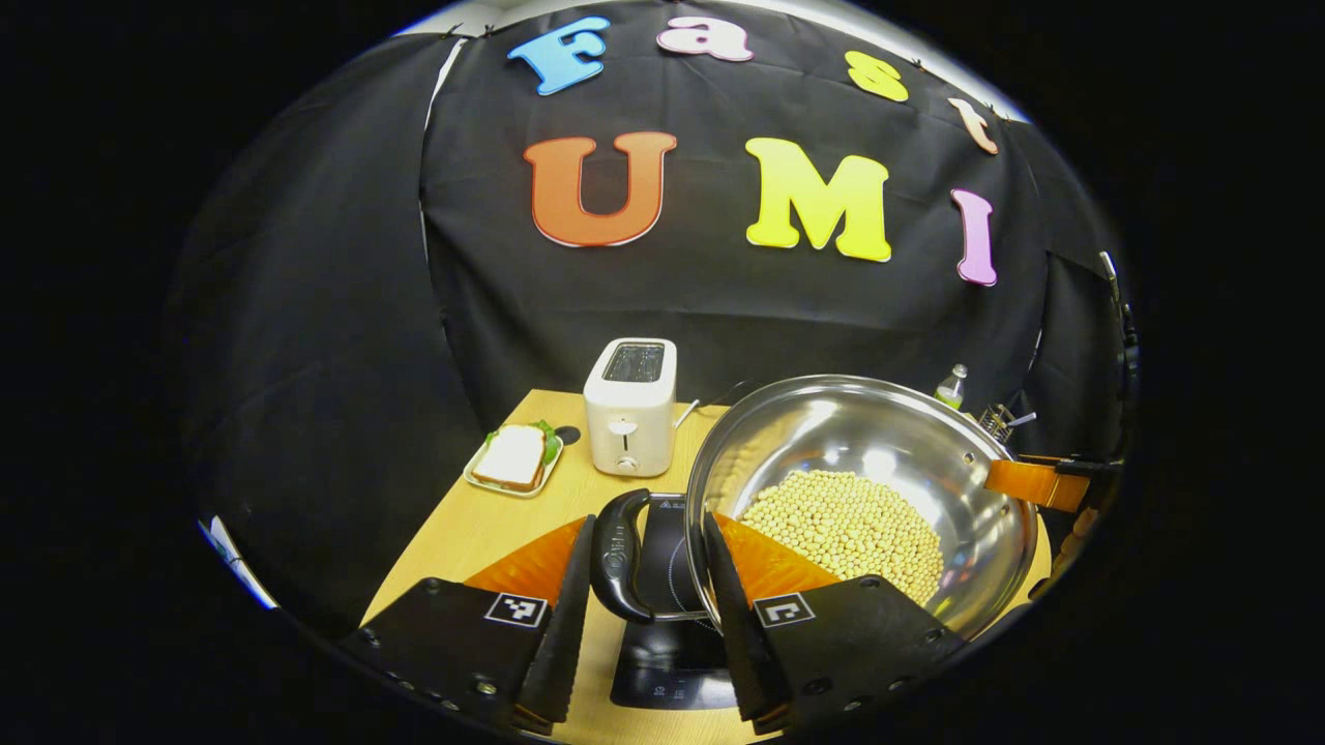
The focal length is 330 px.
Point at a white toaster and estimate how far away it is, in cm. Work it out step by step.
Location: (629, 406)
Endpoints: (586, 411), (674, 405)
Span in the image = sqrt((674 - 586)^2 + (411 - 405)^2) = 88 px
Real span: about 11.3 cm
Depth = focal length * real span / span in the image = 330 * 11.3 / 88 = 42.4 cm
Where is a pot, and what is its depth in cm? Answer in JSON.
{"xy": [880, 435], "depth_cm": 21.2}
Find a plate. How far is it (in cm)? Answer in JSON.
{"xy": [521, 490], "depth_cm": 41.0}
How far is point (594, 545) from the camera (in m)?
0.114
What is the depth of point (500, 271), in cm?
61.6
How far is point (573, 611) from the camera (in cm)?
7.3
